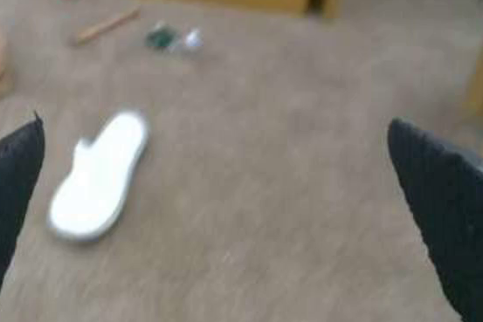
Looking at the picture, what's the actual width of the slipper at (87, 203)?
9.9 cm
